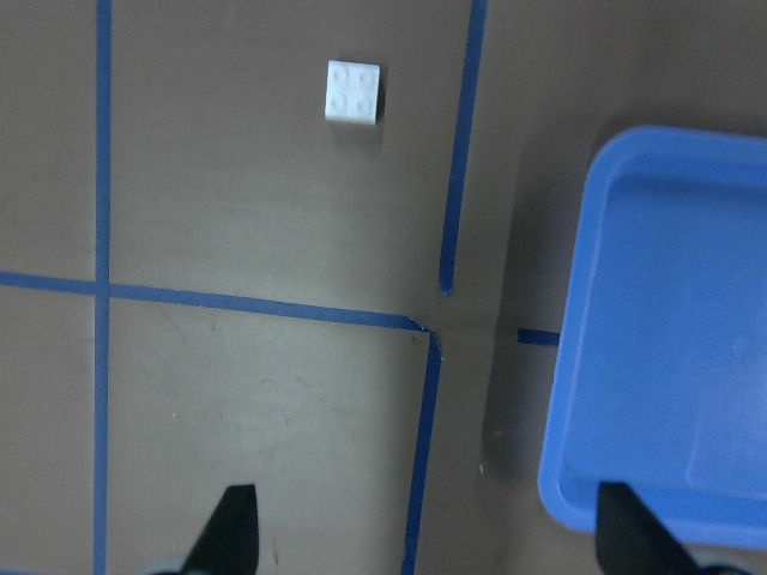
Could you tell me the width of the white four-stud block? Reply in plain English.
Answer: Around 32 mm across.
